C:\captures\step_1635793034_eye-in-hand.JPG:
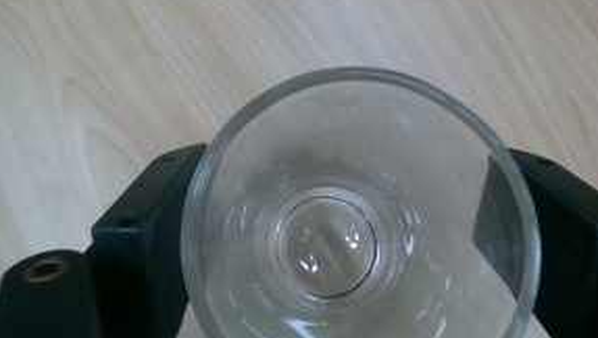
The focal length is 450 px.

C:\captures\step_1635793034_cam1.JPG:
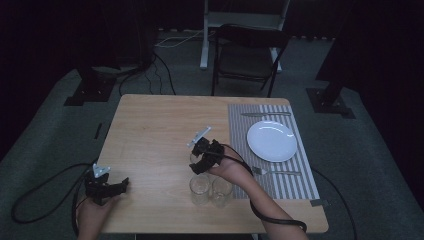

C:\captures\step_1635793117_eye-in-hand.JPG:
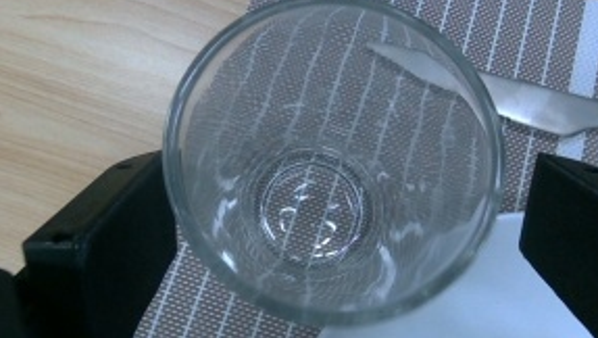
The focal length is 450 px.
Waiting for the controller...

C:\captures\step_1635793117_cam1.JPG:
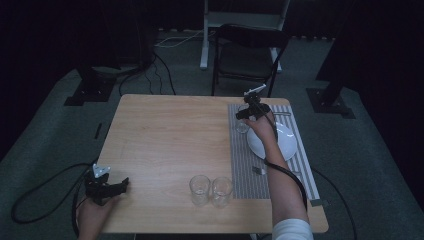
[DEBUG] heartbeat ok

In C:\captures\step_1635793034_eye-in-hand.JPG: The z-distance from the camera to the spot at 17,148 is 21.4 centimeters.
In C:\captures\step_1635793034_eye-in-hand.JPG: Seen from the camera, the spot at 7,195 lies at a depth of 20.9 centimeters.
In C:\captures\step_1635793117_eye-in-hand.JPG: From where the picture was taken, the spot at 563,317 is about 17.8 centimeters away.
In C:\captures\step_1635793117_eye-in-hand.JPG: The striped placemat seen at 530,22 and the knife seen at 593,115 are 5.2 centimeters apart.
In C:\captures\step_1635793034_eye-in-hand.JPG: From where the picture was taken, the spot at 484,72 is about 24.0 centimeters away.
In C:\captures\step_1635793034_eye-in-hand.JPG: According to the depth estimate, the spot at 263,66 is 23.2 centimeters from the camera.
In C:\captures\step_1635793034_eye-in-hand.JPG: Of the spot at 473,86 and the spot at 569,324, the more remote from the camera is the spot at 473,86.
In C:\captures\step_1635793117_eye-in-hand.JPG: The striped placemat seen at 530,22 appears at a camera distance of 20.9 centimeters.
